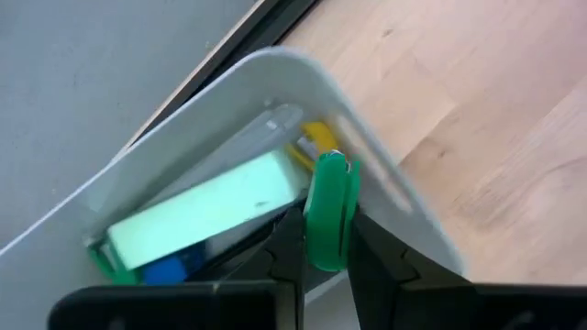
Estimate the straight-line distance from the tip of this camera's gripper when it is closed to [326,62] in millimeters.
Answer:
116

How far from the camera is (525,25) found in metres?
0.181

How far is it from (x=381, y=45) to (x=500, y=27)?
7.4 centimetres

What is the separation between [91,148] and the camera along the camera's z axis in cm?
20.0

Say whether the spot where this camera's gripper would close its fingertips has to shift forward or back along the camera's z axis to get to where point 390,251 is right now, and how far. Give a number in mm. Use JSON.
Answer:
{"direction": "back", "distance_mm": 37}

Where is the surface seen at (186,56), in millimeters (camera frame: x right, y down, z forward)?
(-70, -71, 189)

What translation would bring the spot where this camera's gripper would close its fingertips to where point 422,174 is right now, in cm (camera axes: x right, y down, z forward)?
(7.1, -1.5, 8.1)

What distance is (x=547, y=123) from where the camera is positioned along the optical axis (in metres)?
0.185

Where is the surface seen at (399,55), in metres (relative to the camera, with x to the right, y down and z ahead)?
(0.065, -0.071, 0.185)

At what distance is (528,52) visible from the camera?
18.3 centimetres

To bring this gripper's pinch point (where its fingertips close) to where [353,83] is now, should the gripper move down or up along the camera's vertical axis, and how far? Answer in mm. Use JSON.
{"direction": "up", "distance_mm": 72}

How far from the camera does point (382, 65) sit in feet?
0.610

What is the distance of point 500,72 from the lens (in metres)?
0.184

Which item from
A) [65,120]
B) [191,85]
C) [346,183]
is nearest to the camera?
[346,183]

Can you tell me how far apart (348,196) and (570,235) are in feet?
0.610

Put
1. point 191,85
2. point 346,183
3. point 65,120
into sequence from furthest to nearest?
point 65,120
point 191,85
point 346,183

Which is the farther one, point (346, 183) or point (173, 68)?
point (173, 68)

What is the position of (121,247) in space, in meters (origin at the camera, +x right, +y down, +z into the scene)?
(-0.101, 0.046, 0.171)

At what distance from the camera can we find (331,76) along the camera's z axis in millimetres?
187

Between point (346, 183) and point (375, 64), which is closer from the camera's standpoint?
point (346, 183)

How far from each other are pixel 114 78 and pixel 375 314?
0.211 metres

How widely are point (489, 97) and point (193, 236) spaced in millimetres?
197

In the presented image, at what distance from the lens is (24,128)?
0.664 ft

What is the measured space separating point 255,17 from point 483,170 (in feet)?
0.561

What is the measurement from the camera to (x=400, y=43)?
0.184m

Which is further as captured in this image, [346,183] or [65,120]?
[65,120]

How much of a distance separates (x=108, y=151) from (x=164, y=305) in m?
0.199
